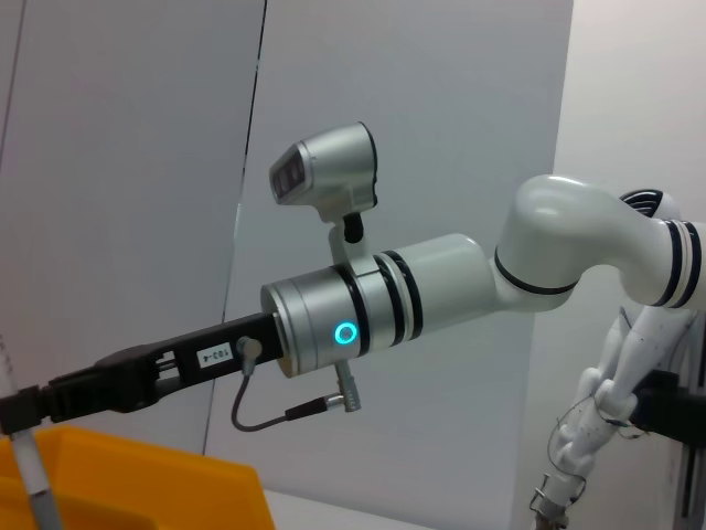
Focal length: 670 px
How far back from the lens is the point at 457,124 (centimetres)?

83.5

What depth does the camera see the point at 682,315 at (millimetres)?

1835

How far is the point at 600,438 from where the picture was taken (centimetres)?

194.1

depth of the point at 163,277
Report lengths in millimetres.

747

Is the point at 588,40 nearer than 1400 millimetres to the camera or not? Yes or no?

No.

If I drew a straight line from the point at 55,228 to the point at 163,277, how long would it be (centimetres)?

17.6

